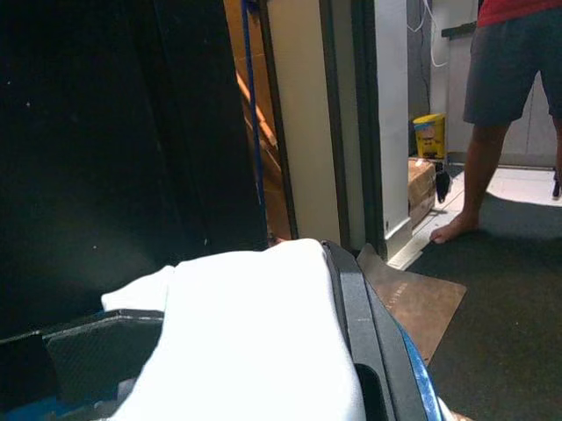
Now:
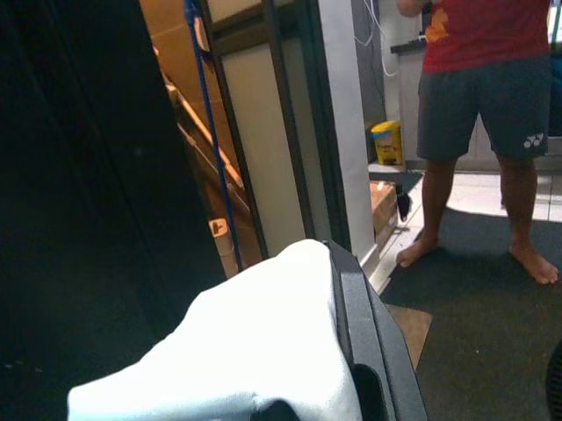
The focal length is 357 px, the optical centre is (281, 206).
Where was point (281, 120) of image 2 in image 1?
[321, 57]
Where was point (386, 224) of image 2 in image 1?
[422, 203]
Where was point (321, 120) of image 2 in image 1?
[363, 65]
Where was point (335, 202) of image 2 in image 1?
[369, 156]
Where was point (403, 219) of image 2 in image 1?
[441, 201]
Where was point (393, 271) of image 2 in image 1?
[426, 246]
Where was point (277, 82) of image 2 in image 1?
[320, 14]
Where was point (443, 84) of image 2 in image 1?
[499, 38]
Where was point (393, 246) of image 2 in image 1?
[428, 225]
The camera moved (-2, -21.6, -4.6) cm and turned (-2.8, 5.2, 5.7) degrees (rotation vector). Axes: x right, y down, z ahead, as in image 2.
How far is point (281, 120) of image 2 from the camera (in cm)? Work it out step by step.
Same point in image 1: (321, 57)
Lens distortion: small
Corrected for the turn = (321, 57) rotated by (2.8, -5.2, -5.7) degrees = (273, 35)
Shift in y = 35 - 120 = -85 px
Pixels from centre = 35 - 206 = -171 px
Depth = (focal length * move down - pixels from centre * move ahead) / shift = (357 * (-21.6) - (-171) * (-4.6)) / (-85) = (-7711.2 - 786.6) / (-85) = -8497.8 / (-85) = 100.0 cm
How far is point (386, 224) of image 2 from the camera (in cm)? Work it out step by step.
Same point in image 1: (422, 203)
Lens distortion: small
Corrected for the turn = (422, 203) rotated by (2.8, -5.2, -5.7) degrees = (384, 174)
Shift in y = 174 - 224 = -50 px
Pixels from centre = 174 - 206 = -32 px
Depth = (focal length * move down - pixels from centre * move ahead) / shift = (357 * (-21.6) - (-32) * (-4.6)) / (-50) = (-7711.2 - 147.2) / (-50) = -7858.4 / (-50) = 157.2 cm
